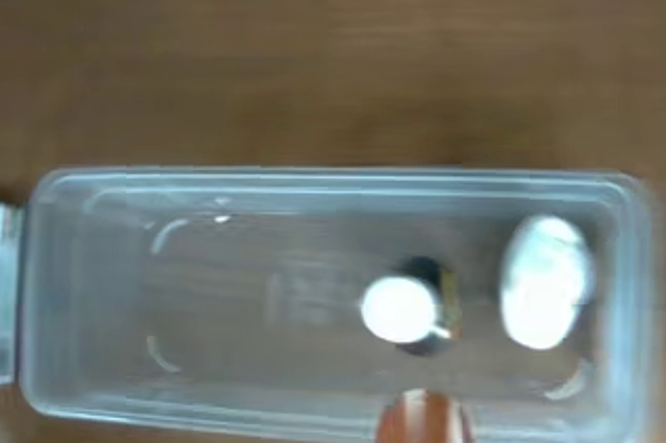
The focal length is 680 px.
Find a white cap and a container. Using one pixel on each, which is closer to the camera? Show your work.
White cap: pixel (402, 307), depth ≈ 31.3 cm
Container: pixel (200, 271), depth ≈ 45.6 cm
Comparison: 31.3 < 45.6
Closer: white cap
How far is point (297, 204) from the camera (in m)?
0.444
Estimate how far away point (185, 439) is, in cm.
45.4
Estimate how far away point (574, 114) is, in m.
0.415
